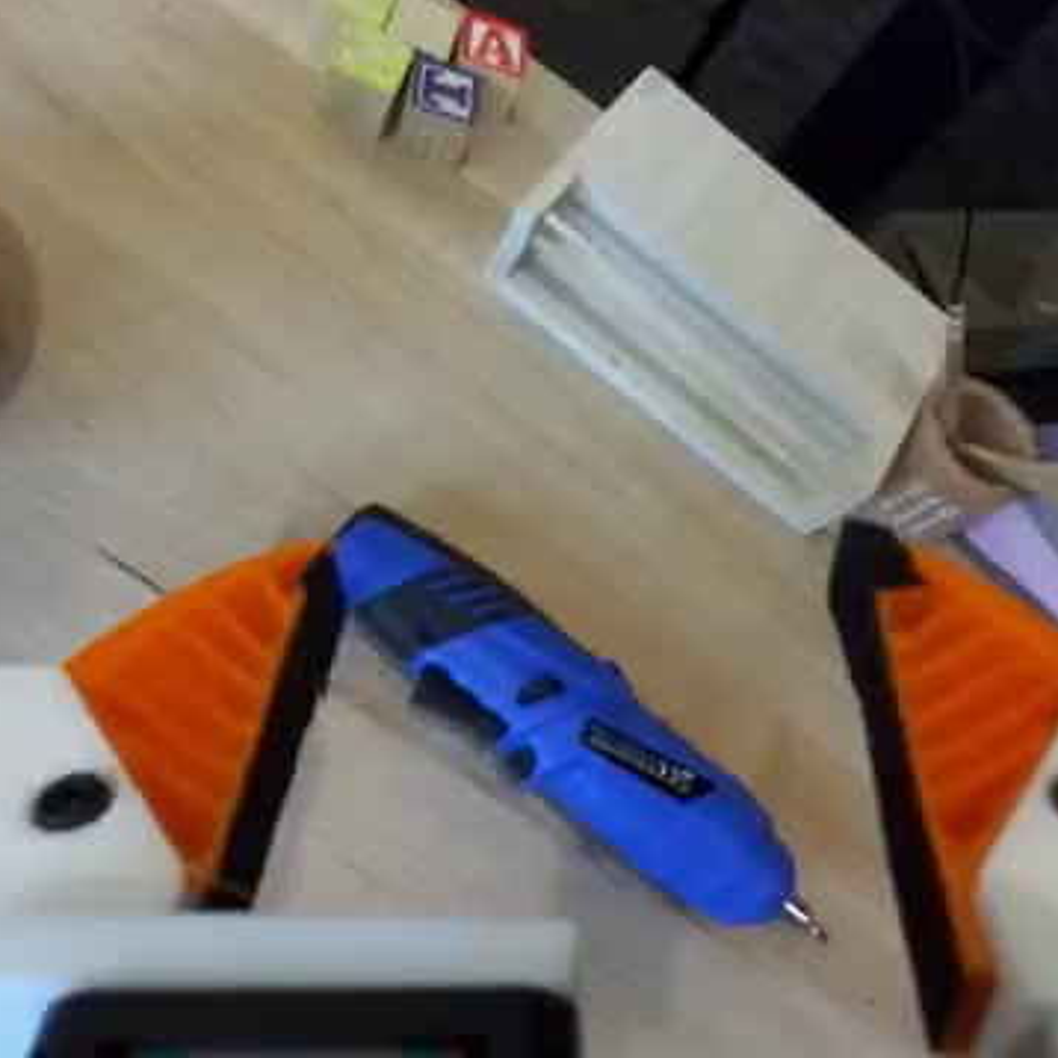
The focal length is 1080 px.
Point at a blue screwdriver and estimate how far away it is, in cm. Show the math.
Pixel: (515, 684)
Endpoints: (538, 793), (625, 677)
Size in pixels = sqrt((625 - 538)^2 + (793 - 677)^2) = 145 px
Actual size ≈ 5.0 cm
Depth = focal length * actual size / size in pixels = 1080 * 5.0 / 145 = 37.2 cm
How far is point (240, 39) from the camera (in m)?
0.470
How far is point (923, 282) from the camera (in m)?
1.621
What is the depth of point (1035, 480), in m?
0.437
